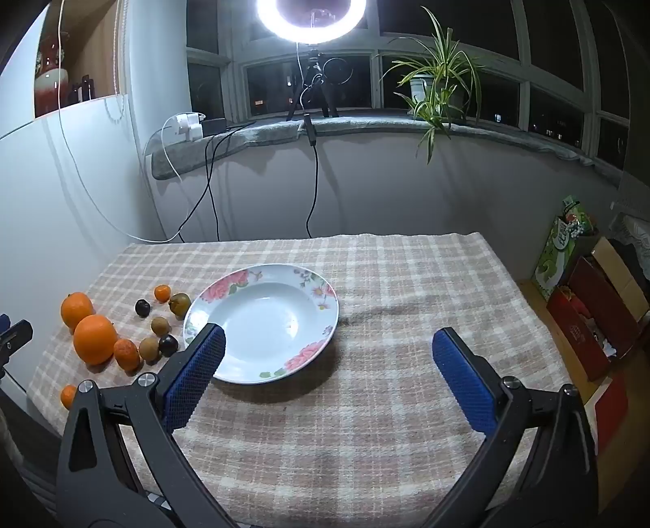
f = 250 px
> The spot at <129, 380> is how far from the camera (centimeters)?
20.4
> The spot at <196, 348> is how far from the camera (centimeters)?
8.1
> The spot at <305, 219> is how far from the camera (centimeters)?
60.0
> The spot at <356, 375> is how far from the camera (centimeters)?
22.4
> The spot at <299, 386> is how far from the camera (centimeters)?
21.7
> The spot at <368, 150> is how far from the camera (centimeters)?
49.4
